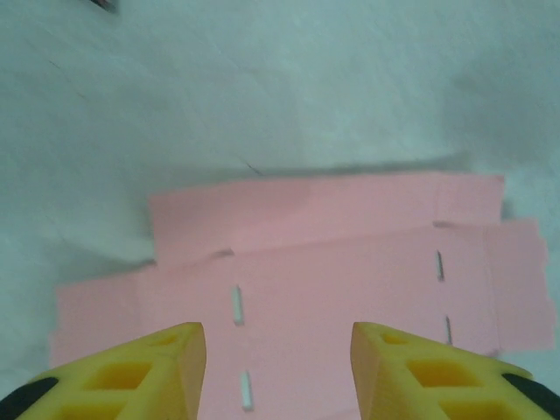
How far away from the viewer does the spot at pixel (51,285) sit in cm?
15.3 cm.
I'd like to know which is nearer the camera: the spot at pixel (307,314) or the spot at pixel (528,116).
The spot at pixel (307,314).
What depth does the camera see the spot at pixel (99,140) at in cm?
16.6 cm.
So is the spot at pixel (458,297) further from the camera than 60 cm, would you say?
No.
The spot at pixel (171,131) is less than 40 cm from camera, true?
Yes.
The spot at pixel (189,158) — depth in cm?
18.1 cm.
